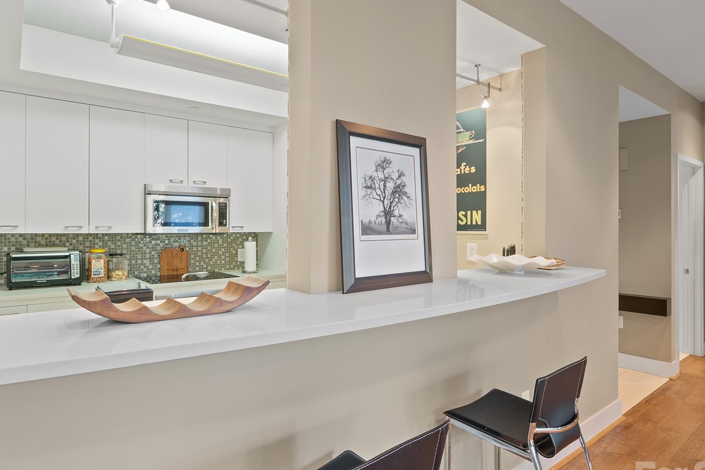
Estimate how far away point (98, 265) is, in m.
3.346
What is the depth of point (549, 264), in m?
2.184
